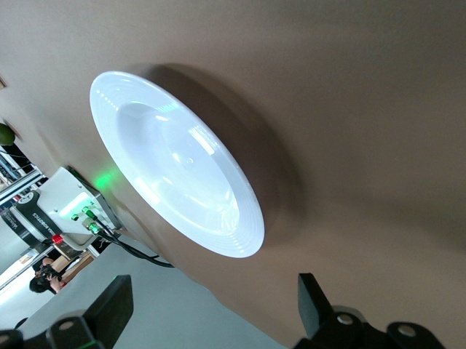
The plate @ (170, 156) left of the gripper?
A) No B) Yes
B
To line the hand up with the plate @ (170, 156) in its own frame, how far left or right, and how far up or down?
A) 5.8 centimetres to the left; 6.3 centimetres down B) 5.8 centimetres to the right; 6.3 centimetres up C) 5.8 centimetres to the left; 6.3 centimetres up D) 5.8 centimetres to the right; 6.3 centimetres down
C
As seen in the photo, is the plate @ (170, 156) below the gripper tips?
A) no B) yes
A
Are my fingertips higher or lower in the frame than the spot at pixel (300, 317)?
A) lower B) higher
B
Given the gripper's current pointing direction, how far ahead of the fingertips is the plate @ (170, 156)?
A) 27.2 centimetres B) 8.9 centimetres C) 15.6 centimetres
C
